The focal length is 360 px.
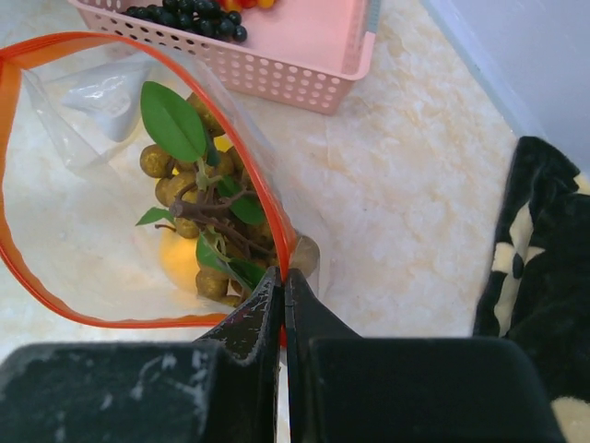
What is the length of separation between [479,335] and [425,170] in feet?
0.645

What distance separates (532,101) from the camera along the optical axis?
18.72 inches

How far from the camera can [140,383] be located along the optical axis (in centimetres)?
3.1

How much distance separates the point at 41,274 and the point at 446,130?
0.481 m

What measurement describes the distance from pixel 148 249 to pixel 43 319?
111mm

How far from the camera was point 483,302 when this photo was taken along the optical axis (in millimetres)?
399

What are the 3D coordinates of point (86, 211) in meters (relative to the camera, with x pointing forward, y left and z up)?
(0.362, 0.211, 0.013)

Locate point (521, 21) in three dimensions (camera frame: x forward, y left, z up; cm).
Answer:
(44.3, -28.1, 25.2)

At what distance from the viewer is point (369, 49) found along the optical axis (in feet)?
1.201

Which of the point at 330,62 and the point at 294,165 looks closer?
the point at 294,165

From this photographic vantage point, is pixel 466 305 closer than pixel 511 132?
Yes

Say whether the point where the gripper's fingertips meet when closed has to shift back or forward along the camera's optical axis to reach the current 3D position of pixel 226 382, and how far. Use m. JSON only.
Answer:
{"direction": "back", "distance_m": 0.116}

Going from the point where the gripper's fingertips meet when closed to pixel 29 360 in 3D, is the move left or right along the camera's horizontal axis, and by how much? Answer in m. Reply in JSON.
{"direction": "left", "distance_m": 0.021}

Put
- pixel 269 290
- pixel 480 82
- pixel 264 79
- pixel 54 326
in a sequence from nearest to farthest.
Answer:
pixel 269 290
pixel 54 326
pixel 264 79
pixel 480 82

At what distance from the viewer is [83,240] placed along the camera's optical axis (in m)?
0.355

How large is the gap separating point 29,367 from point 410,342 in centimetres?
3.5

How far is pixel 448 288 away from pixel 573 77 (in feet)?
0.957

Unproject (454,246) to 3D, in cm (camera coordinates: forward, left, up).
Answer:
(41.8, -18.6, -2.6)

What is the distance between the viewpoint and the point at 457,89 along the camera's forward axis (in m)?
0.477

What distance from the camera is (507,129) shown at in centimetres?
47.4

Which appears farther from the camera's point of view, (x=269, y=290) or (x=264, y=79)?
(x=264, y=79)

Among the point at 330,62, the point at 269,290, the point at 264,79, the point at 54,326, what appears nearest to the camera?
the point at 269,290

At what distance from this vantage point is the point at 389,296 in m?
0.390

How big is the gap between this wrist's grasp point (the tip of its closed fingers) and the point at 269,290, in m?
0.036

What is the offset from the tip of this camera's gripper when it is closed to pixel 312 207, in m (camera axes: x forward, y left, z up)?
(0.232, -0.023, 0.038)

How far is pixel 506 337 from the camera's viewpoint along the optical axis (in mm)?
381

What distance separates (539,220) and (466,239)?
3.47 inches
